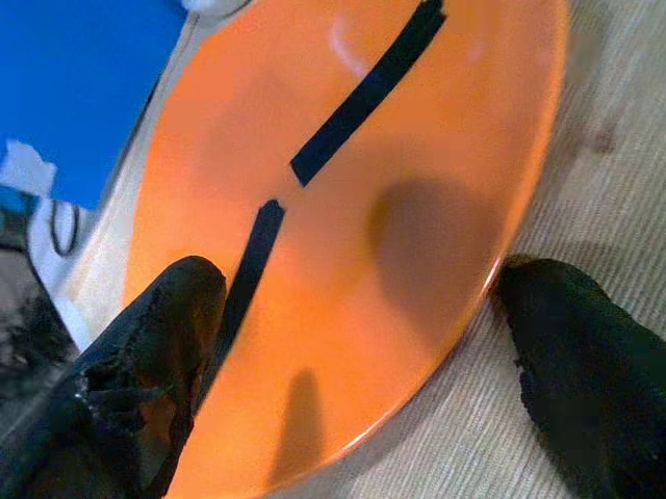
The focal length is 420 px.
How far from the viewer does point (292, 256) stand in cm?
15.6

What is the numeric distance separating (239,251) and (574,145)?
0.125 meters

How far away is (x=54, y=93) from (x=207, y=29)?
0.116 metres

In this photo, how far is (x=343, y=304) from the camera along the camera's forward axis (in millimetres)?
124

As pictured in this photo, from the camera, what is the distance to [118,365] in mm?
60

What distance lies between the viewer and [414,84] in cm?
13.0

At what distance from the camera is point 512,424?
9.6 cm

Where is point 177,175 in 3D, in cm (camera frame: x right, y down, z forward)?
(-8.8, -4.0, 23.9)

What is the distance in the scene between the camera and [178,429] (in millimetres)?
68

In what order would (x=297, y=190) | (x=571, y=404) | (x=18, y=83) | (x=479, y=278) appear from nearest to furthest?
(x=571, y=404)
(x=479, y=278)
(x=297, y=190)
(x=18, y=83)

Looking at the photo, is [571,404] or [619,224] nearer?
[571,404]

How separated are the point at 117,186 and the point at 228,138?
0.538 ft

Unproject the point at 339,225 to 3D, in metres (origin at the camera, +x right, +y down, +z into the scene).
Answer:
(0.002, -0.006, 0.136)

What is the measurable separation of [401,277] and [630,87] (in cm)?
7.2

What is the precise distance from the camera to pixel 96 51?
0.986 feet

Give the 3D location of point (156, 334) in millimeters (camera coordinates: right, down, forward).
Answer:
(-28, 14, 68)

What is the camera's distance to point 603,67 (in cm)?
10.6

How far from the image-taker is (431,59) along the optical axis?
131 millimetres

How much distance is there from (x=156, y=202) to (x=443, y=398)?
0.198 meters

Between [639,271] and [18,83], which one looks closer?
[639,271]

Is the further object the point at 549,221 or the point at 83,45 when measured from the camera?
the point at 83,45

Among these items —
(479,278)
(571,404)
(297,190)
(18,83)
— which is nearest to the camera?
(571,404)

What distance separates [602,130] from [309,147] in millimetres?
100
